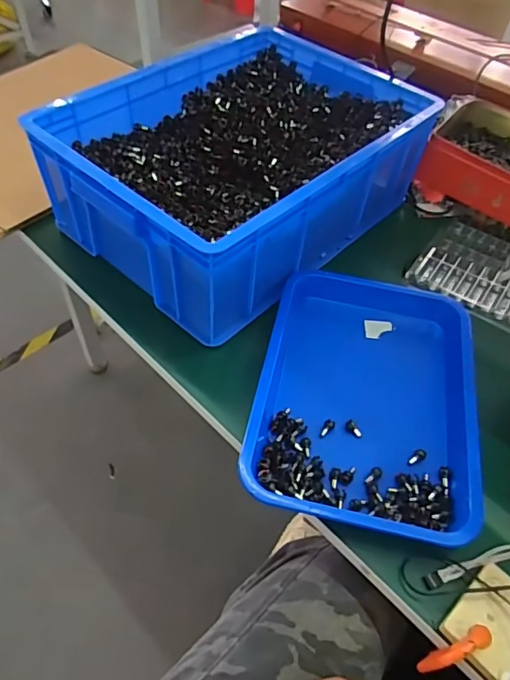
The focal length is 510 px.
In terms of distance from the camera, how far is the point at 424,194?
82.5cm

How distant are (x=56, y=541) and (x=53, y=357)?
53.2 centimetres

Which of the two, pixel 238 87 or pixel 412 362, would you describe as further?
pixel 238 87

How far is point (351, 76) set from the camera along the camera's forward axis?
79.0 centimetres

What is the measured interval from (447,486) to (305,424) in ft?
0.525

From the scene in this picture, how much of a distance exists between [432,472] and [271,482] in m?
0.171

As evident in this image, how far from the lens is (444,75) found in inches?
39.67

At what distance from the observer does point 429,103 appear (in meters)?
0.735

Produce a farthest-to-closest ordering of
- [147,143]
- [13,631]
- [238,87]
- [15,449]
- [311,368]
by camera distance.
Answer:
[15,449] → [13,631] → [238,87] → [147,143] → [311,368]

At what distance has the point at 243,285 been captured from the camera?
59.9 centimetres

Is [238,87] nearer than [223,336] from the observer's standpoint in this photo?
No

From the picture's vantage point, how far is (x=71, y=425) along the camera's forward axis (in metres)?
1.378

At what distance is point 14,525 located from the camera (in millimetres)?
1212

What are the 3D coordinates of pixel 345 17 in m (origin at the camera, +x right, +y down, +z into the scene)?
(0.216, -0.767, 1.201)

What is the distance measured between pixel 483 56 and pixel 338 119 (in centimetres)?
53.3

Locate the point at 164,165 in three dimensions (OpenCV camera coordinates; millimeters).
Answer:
(-126, -241, 699)

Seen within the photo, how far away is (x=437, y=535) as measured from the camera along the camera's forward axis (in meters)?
0.465

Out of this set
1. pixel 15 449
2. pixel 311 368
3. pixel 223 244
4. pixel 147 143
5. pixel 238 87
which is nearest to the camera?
pixel 223 244

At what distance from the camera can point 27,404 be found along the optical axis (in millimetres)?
1410

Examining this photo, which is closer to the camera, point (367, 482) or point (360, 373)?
point (367, 482)

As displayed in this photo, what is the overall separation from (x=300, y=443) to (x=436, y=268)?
0.339m

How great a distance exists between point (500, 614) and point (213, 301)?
1.332ft

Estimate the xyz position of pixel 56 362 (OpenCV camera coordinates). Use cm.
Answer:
(-58.4, 6.5, 148.3)
